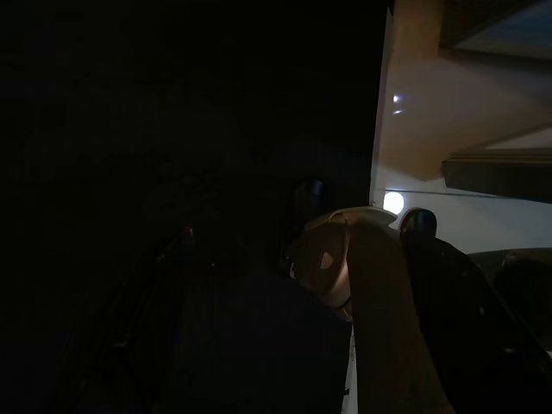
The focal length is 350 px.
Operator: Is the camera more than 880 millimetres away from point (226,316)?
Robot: no
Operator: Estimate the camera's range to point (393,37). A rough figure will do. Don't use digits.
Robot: six hundred two millimetres
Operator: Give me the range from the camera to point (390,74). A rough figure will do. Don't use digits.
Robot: six hundred ten millimetres
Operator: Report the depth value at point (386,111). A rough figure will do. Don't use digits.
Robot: six hundred fifteen millimetres
